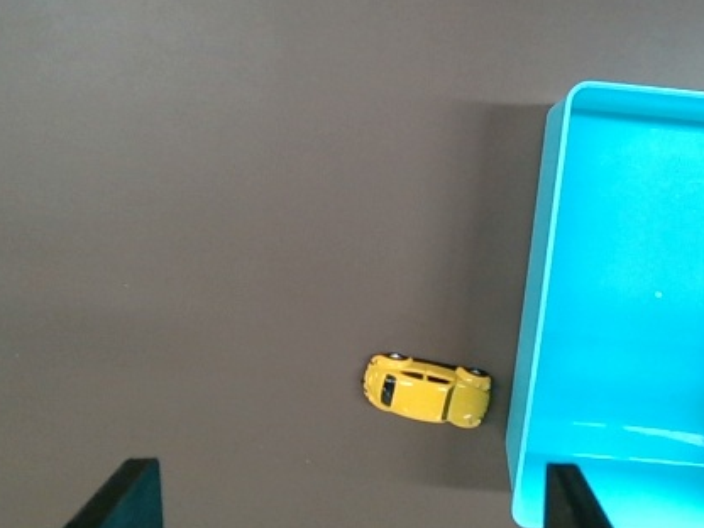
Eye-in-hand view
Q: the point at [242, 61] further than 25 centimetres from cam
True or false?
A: True.
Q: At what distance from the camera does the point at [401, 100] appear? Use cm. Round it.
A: Approx. 52 centimetres.
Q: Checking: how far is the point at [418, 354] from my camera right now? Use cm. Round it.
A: Approx. 56 centimetres.
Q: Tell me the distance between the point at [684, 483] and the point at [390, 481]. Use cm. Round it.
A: Approx. 25 centimetres.
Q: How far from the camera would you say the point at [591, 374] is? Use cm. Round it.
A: Approx. 55 centimetres.
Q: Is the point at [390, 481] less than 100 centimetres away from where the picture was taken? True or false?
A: True.
